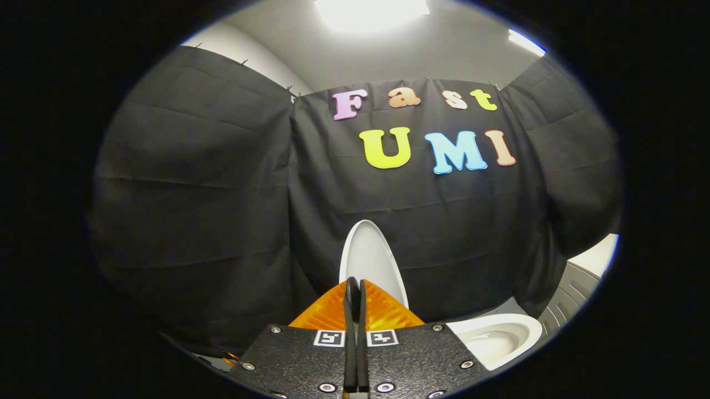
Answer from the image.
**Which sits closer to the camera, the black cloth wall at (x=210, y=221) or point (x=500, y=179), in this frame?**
the black cloth wall at (x=210, y=221)

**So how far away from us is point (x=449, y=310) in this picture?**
84 cm

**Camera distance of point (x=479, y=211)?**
86 cm

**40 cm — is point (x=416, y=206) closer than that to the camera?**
no

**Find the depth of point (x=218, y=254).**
56 cm

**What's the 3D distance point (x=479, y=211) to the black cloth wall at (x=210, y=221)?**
131 cm

